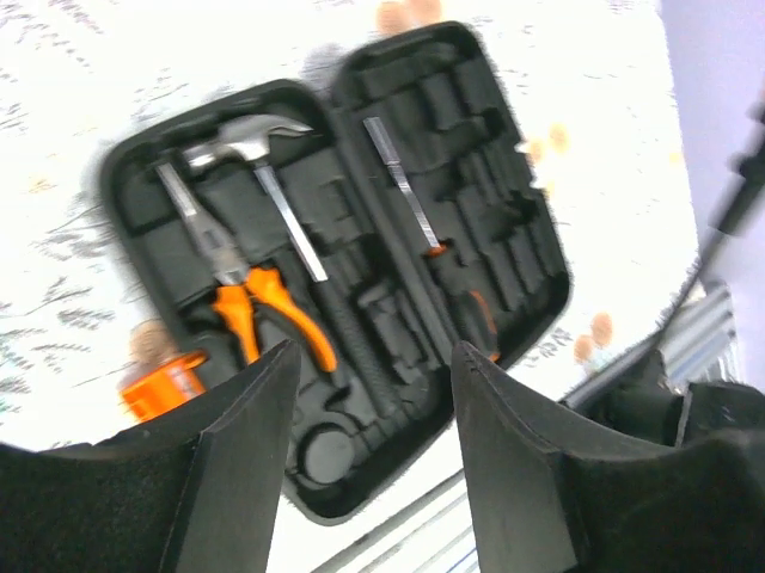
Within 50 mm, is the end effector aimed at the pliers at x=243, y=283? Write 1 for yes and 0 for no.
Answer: 0
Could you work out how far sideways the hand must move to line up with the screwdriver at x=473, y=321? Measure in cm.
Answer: right by 6.9 cm
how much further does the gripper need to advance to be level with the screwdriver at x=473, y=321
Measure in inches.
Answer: 4.8 in
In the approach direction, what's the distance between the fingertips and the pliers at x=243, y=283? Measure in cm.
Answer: 9.3 cm
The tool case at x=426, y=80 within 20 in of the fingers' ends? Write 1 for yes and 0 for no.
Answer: 1
